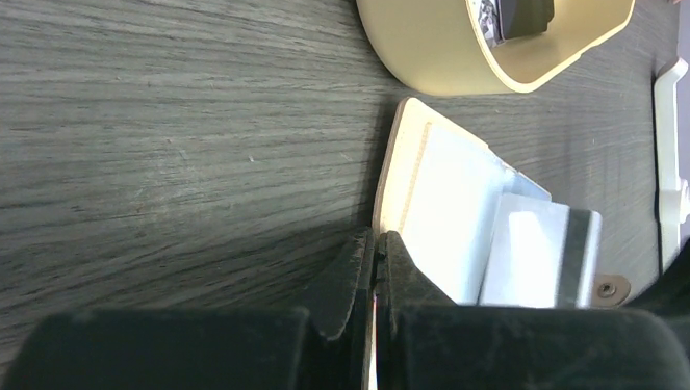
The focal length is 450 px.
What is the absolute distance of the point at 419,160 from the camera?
15.9 centimetres

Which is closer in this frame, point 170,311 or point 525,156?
point 170,311

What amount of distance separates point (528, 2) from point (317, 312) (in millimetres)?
207

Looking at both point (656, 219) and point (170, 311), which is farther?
point (656, 219)

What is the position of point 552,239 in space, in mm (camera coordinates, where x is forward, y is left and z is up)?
(212, -101, -22)

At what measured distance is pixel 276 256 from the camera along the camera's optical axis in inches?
5.18

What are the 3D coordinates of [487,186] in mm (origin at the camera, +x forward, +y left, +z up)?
(190, -62, 4)

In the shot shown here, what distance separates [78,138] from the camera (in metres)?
0.095

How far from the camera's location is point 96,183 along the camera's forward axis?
3.85 inches

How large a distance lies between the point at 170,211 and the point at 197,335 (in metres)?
0.081

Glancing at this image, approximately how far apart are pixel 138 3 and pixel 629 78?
17.45 inches

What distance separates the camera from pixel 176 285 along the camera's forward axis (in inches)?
4.41

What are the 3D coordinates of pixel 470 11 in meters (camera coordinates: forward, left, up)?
(0.116, -0.033, 0.049)

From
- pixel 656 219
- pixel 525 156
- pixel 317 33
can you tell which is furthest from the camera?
pixel 656 219

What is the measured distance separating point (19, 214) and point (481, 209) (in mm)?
155

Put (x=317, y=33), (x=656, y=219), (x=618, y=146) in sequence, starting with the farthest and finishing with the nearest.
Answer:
(x=656, y=219)
(x=618, y=146)
(x=317, y=33)

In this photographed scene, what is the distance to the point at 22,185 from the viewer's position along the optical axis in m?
0.089

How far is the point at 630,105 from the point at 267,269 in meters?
0.423

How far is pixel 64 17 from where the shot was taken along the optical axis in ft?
0.301

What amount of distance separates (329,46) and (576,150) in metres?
0.241

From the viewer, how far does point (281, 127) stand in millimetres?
129

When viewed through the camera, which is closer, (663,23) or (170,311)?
(170,311)

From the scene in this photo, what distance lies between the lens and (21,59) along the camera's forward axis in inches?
3.45
